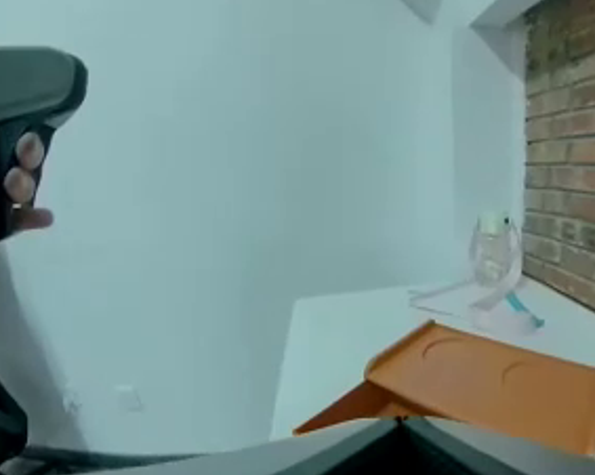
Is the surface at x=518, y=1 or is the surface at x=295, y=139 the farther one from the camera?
the surface at x=295, y=139
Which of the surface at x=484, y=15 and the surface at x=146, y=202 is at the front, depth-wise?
the surface at x=484, y=15
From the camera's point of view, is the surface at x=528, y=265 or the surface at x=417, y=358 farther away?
the surface at x=528, y=265
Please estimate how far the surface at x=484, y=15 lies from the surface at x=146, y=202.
100.6 cm
